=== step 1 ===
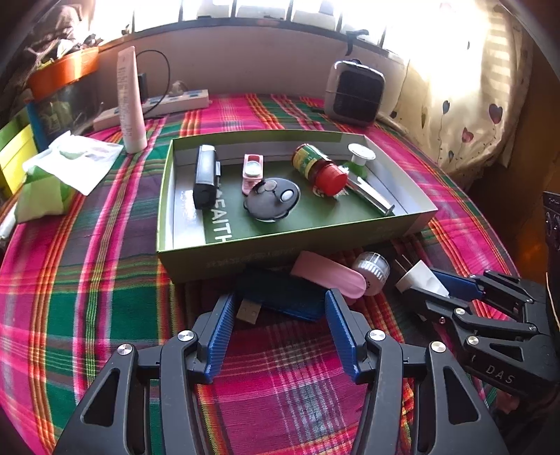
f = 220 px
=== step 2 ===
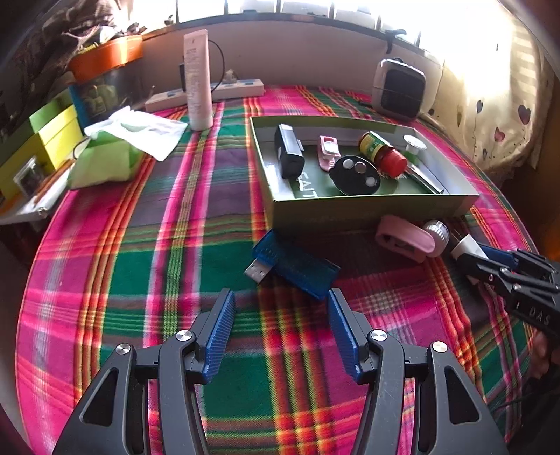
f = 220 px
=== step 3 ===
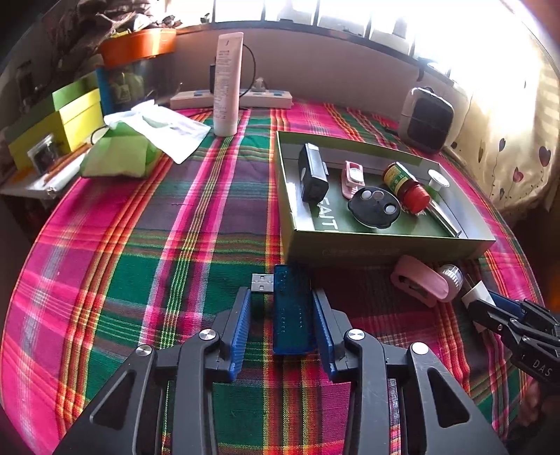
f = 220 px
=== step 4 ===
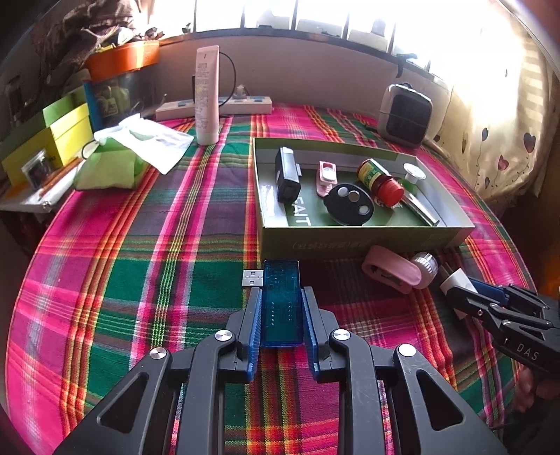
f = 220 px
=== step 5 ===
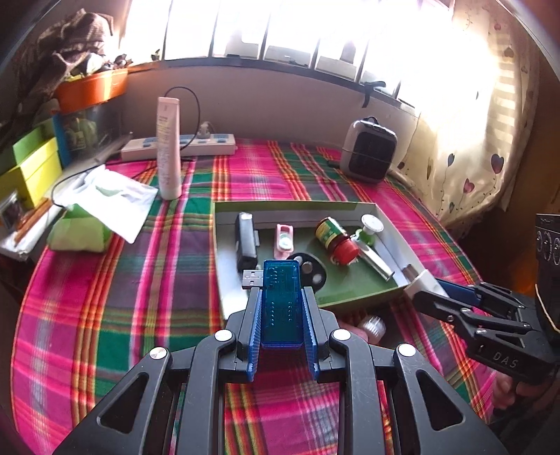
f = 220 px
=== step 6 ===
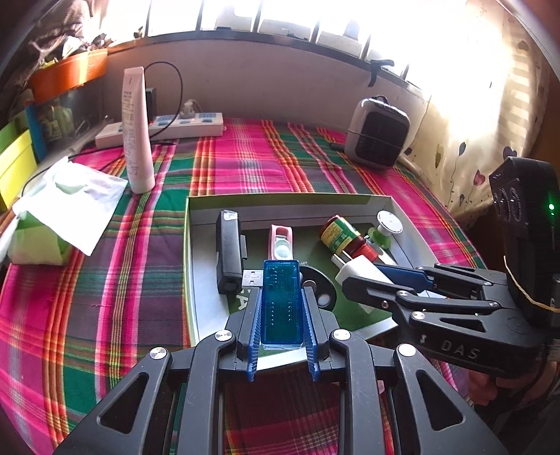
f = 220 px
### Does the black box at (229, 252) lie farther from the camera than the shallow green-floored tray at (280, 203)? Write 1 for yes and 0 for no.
0

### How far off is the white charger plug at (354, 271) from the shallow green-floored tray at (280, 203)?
3.9 inches

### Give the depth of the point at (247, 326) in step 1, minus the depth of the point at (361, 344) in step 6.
2.0 inches

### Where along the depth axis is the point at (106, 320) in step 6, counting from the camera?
4.7 inches

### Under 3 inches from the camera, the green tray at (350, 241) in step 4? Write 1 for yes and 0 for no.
0

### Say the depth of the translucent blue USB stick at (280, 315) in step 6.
4.5 inches

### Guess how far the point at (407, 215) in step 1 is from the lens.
6.1 inches

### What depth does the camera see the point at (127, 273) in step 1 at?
5.0 inches

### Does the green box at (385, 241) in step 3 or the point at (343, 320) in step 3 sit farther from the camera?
the green box at (385, 241) in step 3

